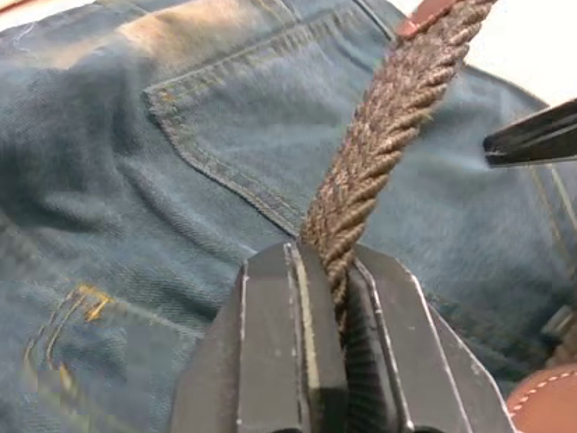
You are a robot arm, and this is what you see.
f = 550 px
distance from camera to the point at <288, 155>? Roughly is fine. 25cm
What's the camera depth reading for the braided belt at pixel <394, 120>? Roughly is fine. 8cm
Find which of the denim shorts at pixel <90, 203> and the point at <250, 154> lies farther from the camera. The point at <250, 154>
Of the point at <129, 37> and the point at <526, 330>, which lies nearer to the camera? The point at <526, 330>
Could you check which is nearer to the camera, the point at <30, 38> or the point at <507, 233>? The point at <507, 233>
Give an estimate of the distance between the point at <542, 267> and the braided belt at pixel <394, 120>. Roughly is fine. 13cm
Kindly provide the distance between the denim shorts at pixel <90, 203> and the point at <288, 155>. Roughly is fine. 9cm
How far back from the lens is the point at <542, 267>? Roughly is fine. 19cm
